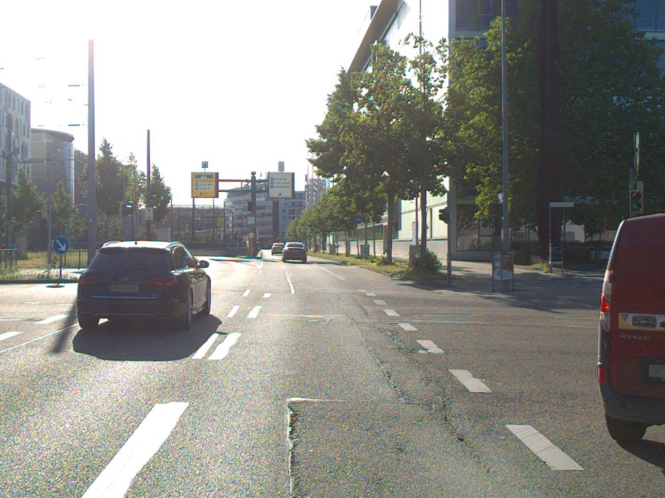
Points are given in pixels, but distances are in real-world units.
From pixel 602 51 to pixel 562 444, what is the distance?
4411 centimetres

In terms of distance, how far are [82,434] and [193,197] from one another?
239 feet

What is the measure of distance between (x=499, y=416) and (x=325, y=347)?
4.84 metres

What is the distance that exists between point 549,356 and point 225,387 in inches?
196

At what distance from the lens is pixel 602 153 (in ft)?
151

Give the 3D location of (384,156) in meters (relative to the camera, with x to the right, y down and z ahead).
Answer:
(2.74, -4.64, 44.41)

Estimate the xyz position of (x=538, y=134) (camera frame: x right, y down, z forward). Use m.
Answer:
(11.29, -6.00, 46.76)

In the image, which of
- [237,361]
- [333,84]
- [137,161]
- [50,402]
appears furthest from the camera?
[137,161]

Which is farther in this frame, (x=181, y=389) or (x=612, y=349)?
(x=181, y=389)

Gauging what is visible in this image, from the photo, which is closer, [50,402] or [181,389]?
[50,402]

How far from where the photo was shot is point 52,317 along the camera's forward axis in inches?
635

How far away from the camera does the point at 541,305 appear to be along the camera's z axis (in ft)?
68.8

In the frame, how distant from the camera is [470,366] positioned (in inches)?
419

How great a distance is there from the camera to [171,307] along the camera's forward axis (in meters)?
12.9

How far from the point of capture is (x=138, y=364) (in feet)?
33.8

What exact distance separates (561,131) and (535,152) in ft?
5.67

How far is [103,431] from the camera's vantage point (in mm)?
6759

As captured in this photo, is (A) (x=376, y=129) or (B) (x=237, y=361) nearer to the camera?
(B) (x=237, y=361)

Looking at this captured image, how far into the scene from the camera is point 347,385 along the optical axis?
9.09m

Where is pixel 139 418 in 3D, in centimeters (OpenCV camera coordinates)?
(-168, 141, 736)

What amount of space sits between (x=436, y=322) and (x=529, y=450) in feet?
31.8

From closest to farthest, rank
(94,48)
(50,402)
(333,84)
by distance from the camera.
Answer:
(50,402)
(94,48)
(333,84)

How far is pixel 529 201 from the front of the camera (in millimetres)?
51087
